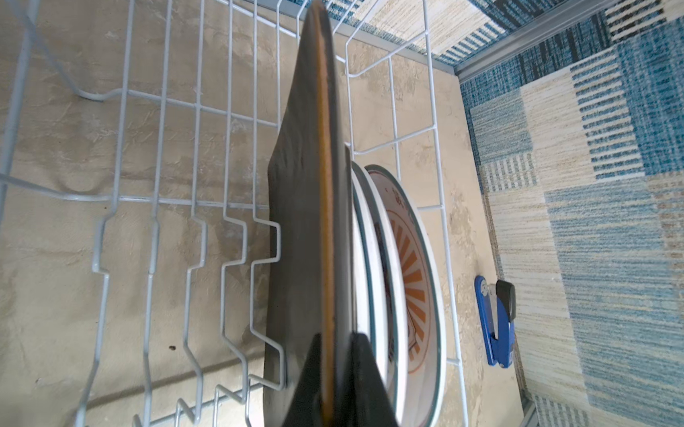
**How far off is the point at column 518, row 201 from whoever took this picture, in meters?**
Approximately 0.602 m

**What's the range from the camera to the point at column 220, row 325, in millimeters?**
Approximately 246 mm

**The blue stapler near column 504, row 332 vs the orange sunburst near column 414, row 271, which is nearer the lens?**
The orange sunburst

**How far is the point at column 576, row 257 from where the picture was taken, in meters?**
Approximately 0.536 m

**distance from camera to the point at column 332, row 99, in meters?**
Approximately 0.079 m

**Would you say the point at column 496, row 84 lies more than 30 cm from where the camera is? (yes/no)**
Yes

